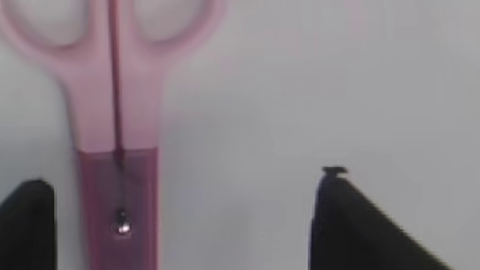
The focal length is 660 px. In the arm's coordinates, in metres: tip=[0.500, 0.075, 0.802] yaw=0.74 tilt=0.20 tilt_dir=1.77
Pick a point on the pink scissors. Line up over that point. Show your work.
Pink scissors: at (113, 69)
Spot straight below the gripper: (166, 155)
Offset right in the picture ≈ -0.012 m
Offset up in the picture ≈ 0.021 m
Picture right, in the arm's axes = (cos(yaw), sin(yaw)) = (cos(0.74), sin(0.74)) = (0.738, 0.674)
Picture up, in the arm's axes = (-sin(yaw), cos(yaw)) = (-0.674, 0.738)
Move = offset right * picture right + offset up * picture up = -0.012 * (0.738, 0.674) + 0.021 * (-0.674, 0.738) = (-0.023, 0.007) m
New position = tip + move = (0.500, 0.075) + (-0.023, 0.007) = (0.477, 0.082) m
Distance to move = sqrt((-0.023)^2 + 0.007^2) = 0.024 m
Lined up before the move (within 0.02 m)? 0.024 >= 0.02, so no
